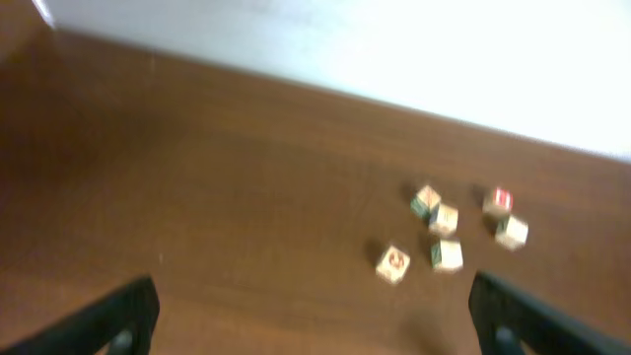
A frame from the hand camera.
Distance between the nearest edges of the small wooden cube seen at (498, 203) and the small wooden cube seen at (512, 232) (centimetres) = 1.0
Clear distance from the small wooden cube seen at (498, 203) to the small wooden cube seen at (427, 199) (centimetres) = 9.2
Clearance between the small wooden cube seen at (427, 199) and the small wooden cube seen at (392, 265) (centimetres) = 8.8
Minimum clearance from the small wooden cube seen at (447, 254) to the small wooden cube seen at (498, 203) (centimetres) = 9.3
